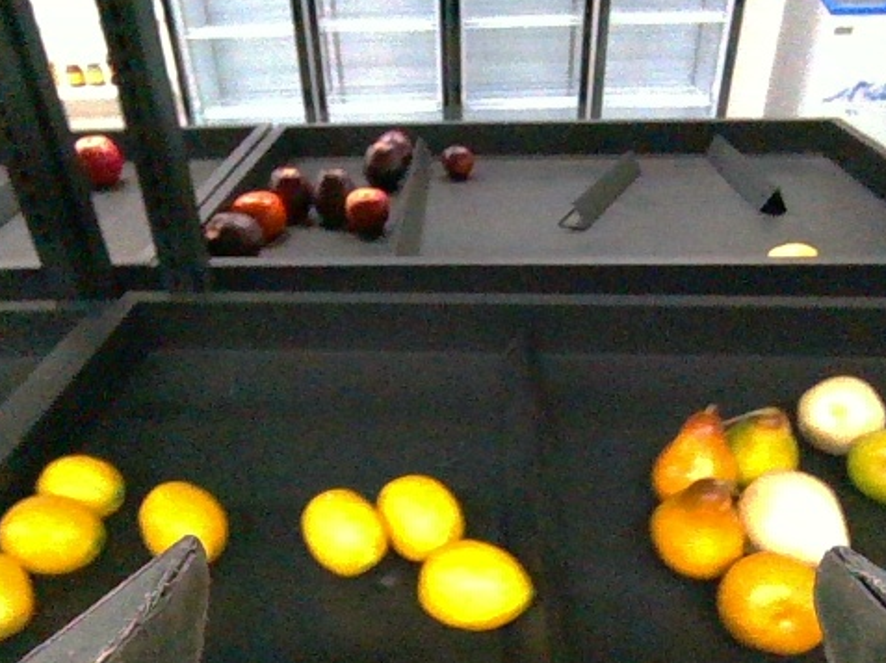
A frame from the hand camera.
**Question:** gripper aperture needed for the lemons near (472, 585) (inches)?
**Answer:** Around 3.1 in.

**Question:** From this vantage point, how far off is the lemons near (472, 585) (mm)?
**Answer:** Around 559 mm.

